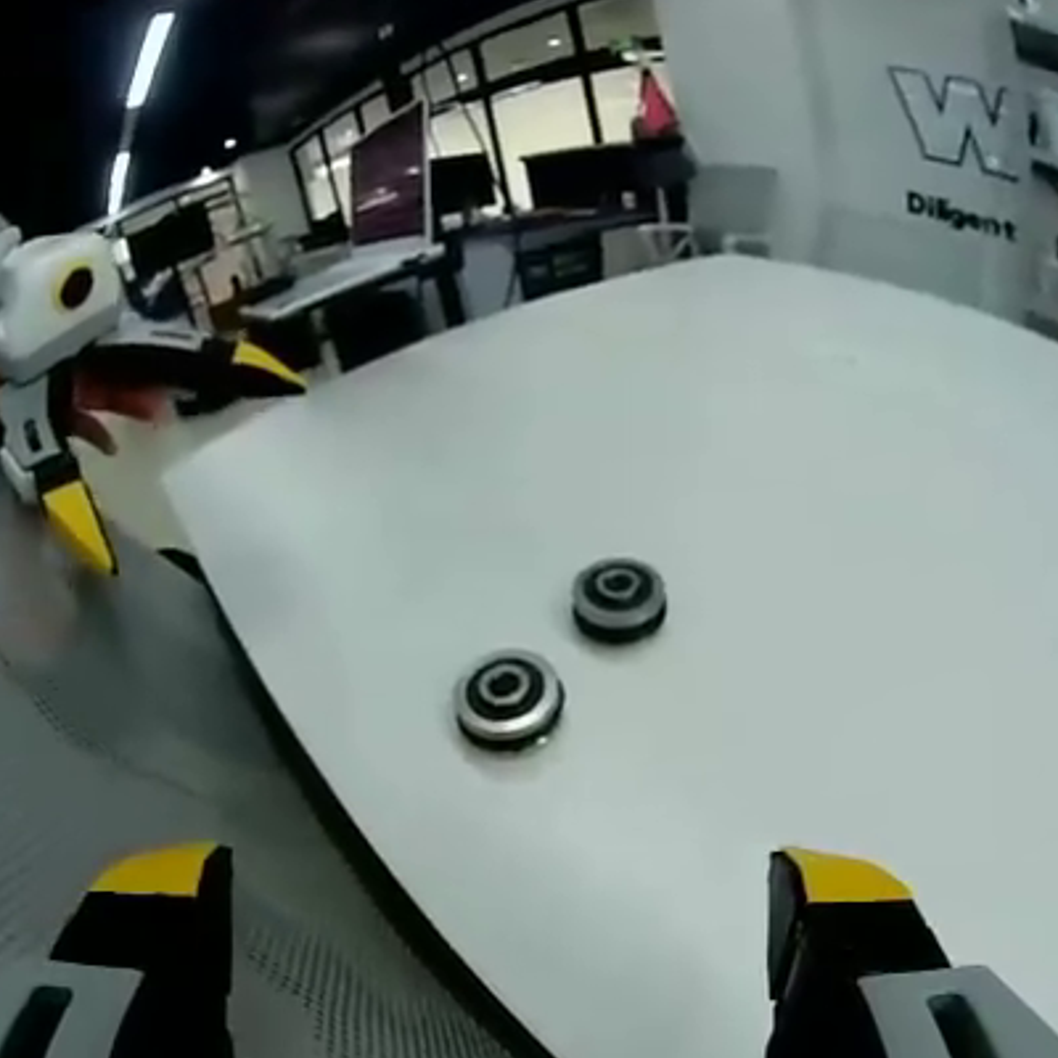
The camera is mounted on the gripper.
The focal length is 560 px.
i wonder if the small metal wheel seen at (509, 699) is wider than 3 cm
Write 1 for yes and 0 for no. 1
